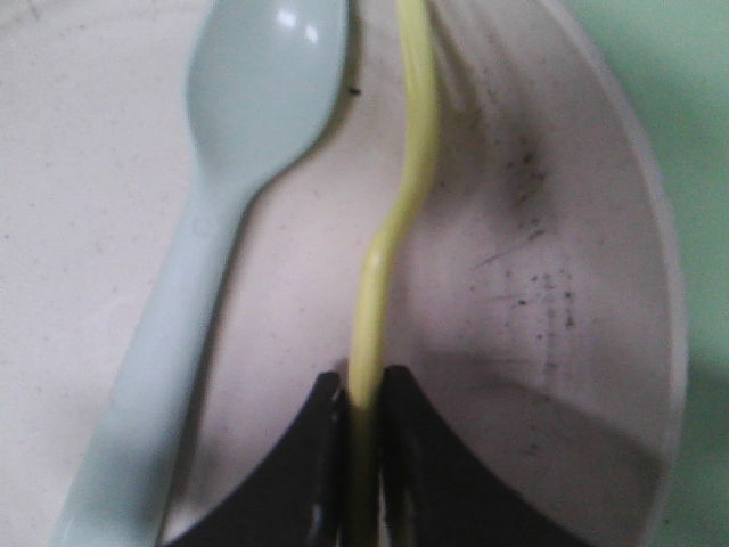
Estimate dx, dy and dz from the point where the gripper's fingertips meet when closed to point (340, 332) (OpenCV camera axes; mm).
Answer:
(-8, -16, 8)

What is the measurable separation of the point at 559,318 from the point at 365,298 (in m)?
0.042

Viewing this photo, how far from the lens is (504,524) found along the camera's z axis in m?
0.064

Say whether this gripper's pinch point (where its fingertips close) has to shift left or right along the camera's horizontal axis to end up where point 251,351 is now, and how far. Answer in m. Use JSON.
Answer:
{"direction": "left", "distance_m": 0.027}

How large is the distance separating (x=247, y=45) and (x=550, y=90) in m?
0.063

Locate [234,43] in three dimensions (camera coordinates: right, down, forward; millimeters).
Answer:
(-26, -45, 116)

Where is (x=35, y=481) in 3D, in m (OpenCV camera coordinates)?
(-0.071, 0.048, 0.123)

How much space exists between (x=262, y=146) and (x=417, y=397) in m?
0.059

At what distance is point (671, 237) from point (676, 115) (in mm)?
29

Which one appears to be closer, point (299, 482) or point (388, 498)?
point (299, 482)

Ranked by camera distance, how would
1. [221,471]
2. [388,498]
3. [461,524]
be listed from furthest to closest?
[221,471] → [388,498] → [461,524]

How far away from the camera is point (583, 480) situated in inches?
4.49

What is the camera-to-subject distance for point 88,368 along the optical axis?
0.123 meters

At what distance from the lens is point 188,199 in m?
0.123

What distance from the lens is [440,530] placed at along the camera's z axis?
0.063 metres

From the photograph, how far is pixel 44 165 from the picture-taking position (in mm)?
124

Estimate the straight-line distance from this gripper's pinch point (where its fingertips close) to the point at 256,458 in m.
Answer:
0.030

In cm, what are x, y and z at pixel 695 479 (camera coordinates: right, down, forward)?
(7.7, 5.0, 13.0)

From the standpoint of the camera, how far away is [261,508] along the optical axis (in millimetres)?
68

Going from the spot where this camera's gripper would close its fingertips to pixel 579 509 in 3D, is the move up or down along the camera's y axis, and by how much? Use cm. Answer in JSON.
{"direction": "down", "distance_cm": 1.8}

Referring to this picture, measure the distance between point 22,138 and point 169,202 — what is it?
0.035 m

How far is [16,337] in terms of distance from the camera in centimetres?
12.4

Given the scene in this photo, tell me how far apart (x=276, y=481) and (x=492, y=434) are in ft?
0.205

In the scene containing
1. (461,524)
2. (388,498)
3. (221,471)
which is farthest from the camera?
(221,471)

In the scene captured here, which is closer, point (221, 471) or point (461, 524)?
point (461, 524)

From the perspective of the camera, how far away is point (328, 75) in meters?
0.115

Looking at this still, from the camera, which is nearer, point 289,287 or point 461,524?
point 461,524
